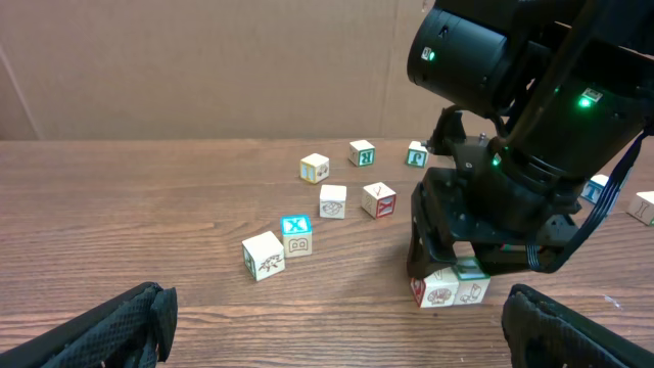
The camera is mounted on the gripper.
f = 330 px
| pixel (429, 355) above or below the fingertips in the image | Below. |
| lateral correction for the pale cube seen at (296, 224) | Left. |
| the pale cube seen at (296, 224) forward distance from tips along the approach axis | 221 mm. |
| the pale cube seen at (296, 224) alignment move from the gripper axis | Left 32 mm / down 116 mm. |
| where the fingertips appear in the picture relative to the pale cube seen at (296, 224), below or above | Below. |
